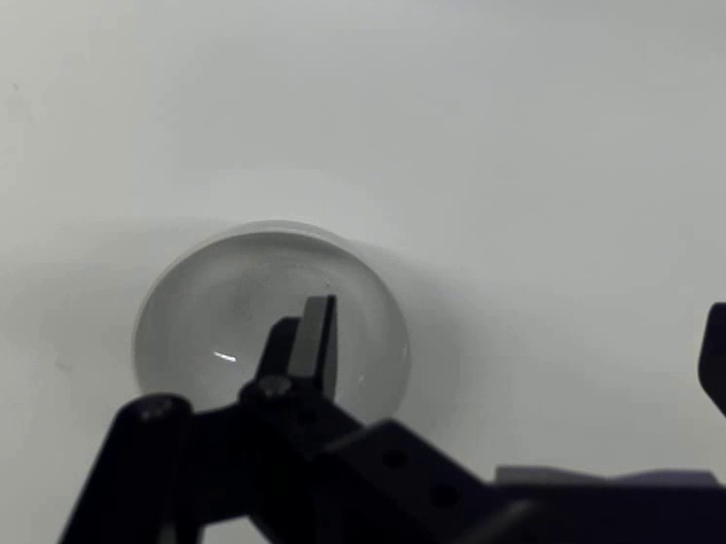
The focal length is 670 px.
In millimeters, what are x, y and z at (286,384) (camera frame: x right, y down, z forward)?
(-13, 20, 117)

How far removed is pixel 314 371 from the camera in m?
0.127

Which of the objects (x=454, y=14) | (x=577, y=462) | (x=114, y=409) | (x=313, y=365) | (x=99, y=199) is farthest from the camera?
(x=577, y=462)

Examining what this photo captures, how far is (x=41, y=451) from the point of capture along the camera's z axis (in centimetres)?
46.7

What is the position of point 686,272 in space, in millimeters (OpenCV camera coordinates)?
(214, 0, 438)

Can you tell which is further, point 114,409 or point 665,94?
point 114,409

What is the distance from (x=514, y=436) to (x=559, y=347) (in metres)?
0.075

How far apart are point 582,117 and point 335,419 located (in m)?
0.342

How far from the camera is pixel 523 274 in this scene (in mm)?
435

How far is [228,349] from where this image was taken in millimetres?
423

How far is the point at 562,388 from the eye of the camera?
0.466 metres

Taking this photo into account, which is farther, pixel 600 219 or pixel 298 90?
pixel 600 219

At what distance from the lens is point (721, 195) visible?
1.376 ft

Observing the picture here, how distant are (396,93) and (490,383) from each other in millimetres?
208

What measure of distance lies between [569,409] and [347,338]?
17.1 centimetres

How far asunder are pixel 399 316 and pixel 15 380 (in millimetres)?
270

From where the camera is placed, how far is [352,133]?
39.9 centimetres

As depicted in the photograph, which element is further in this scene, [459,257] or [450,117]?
[459,257]

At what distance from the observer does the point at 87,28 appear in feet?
1.231

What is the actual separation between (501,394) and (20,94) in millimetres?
359

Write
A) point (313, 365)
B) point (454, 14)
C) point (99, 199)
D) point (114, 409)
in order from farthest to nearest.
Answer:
point (114, 409) → point (99, 199) → point (454, 14) → point (313, 365)

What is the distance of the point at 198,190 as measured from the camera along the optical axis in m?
0.409

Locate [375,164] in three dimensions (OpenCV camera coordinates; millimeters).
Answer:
(8, -66, 406)
